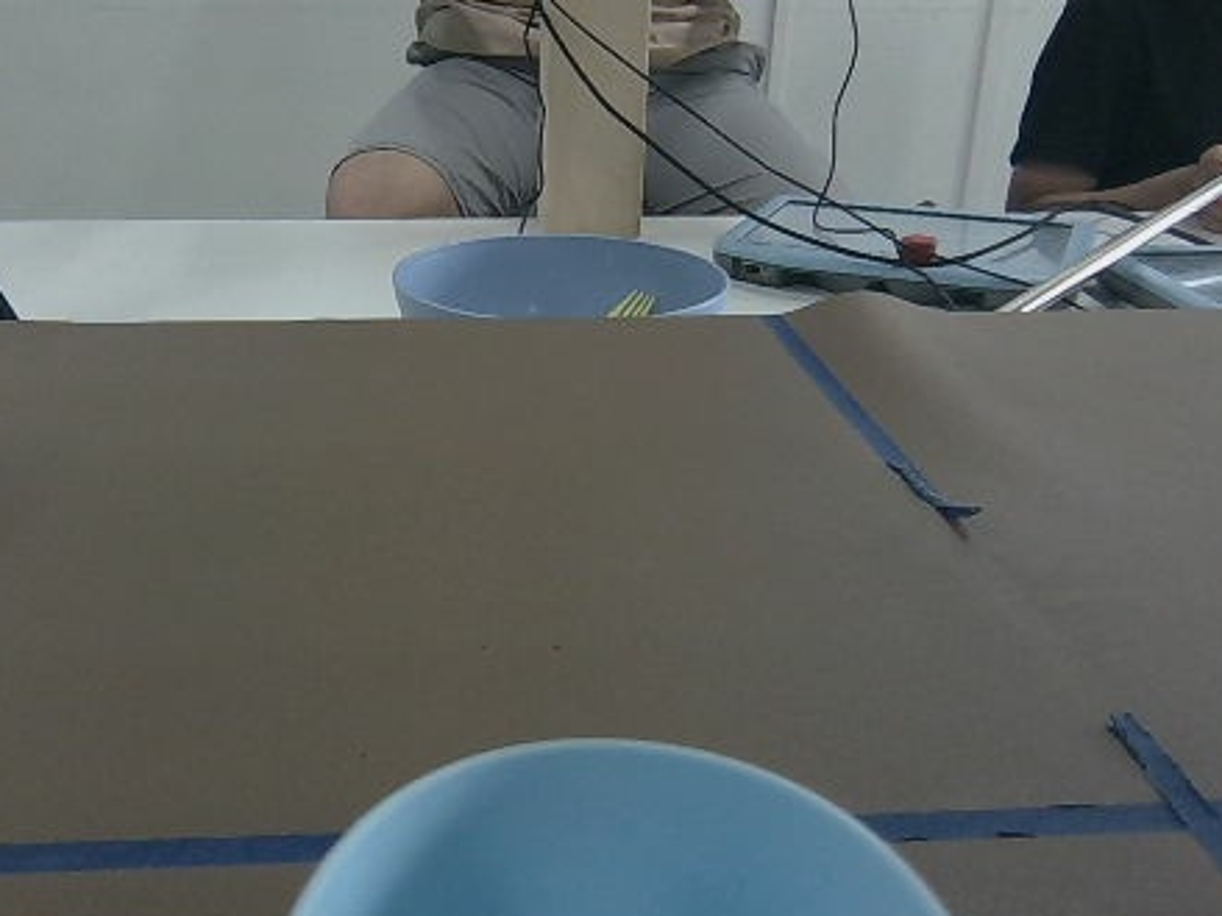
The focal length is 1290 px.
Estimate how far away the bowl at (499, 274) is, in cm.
76.5
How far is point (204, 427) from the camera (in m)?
0.52
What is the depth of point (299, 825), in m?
0.30
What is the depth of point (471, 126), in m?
1.43
